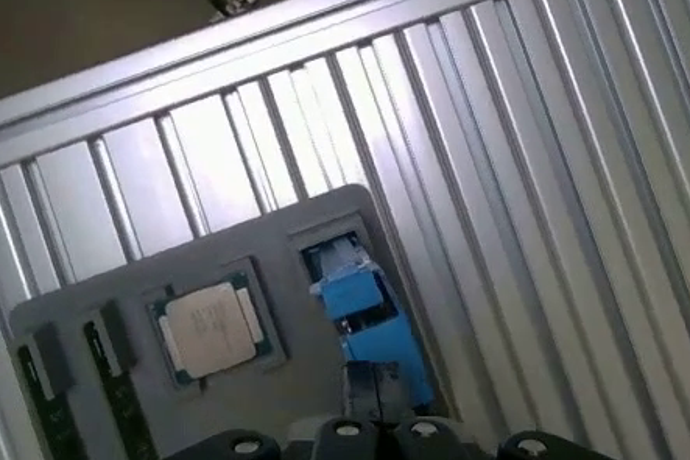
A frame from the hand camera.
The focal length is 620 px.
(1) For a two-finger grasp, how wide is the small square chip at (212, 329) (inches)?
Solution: 1.9 inches.
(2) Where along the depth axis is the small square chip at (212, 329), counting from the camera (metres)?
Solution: 0.311 metres.
